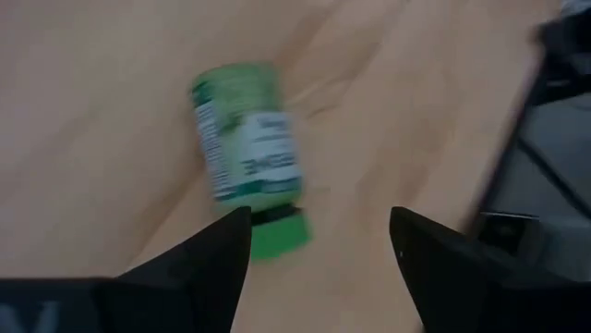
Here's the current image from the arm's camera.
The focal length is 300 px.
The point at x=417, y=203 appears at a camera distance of 24 centimeters.
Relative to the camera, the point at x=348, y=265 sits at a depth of 21 centimeters.
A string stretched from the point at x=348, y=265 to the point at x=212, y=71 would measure 15 centimeters.
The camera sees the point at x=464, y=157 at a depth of 26 centimeters.
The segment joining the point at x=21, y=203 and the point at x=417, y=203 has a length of 25 centimeters.
